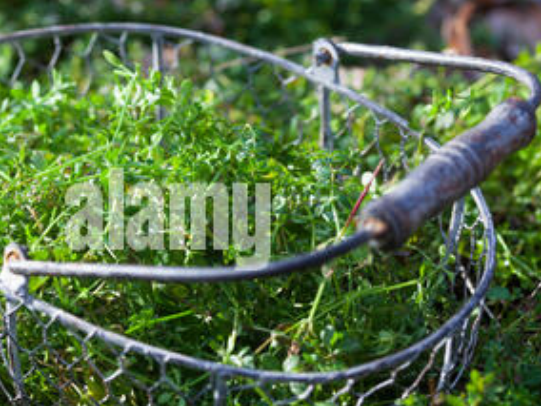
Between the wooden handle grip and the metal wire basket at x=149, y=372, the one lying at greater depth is the metal wire basket.
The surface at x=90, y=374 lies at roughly 66.6 centimeters from the camera.
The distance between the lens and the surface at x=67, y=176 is 70.1 centimeters.
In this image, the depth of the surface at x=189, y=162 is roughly 67.8 centimeters.
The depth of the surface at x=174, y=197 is 66.3 centimeters.
